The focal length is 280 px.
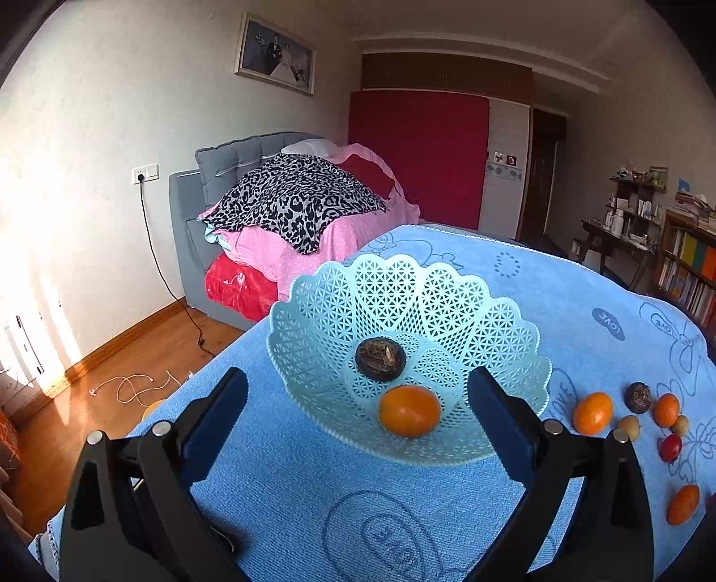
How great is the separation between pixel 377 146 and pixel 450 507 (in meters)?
3.71

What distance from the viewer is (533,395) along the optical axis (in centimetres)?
15.3

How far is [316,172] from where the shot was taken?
1384 millimetres

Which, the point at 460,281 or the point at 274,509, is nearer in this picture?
the point at 274,509

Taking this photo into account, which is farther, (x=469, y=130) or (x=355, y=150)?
(x=469, y=130)

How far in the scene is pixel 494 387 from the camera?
0.285ft

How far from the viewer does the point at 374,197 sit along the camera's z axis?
57.41 inches

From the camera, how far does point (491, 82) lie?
2.44 metres

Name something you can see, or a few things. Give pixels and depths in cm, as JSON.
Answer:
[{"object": "blue towel", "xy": [291, 484], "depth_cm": 13.2}, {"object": "dark brown round fruit", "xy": [381, 359], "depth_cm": 20.2}, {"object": "orange kumquat", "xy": [410, 411], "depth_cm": 15.7}, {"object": "pale teal lattice basket", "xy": [448, 296], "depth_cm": 27.2}]

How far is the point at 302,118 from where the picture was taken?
2.30 metres

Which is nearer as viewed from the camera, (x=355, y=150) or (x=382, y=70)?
(x=355, y=150)

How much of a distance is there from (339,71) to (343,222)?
9.510 ft

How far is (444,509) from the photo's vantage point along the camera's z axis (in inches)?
4.78

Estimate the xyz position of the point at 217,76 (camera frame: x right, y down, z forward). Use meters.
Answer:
(-0.945, -1.487, 1.266)

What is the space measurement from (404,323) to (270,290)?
108.0cm

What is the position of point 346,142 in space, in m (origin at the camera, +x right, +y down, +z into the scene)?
(-0.119, -2.013, 3.284)

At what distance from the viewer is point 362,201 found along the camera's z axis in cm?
129.5

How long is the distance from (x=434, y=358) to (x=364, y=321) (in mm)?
76
